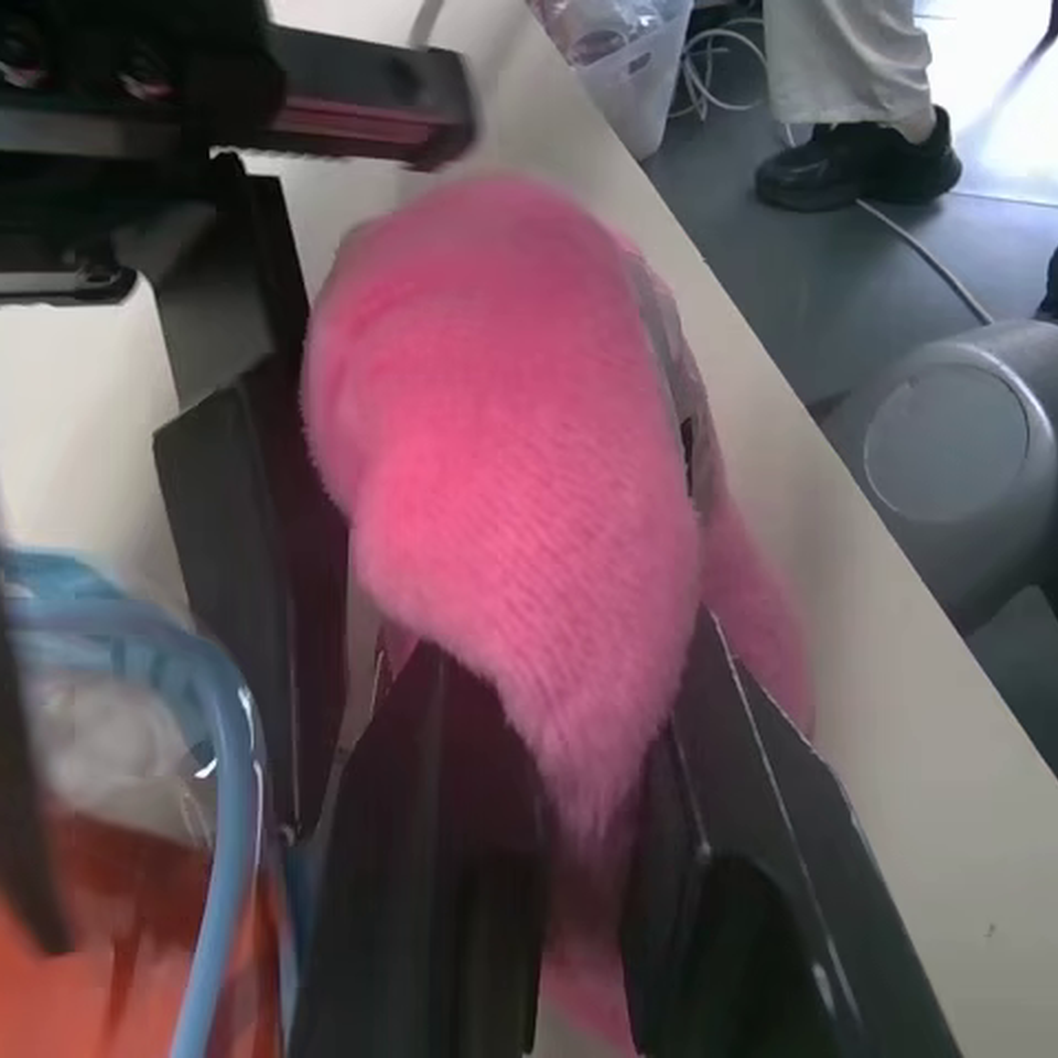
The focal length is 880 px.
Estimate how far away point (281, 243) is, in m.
0.12
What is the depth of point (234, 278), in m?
0.11
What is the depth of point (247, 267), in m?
0.11
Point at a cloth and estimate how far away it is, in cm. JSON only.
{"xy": [847, 60], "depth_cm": 95.9}
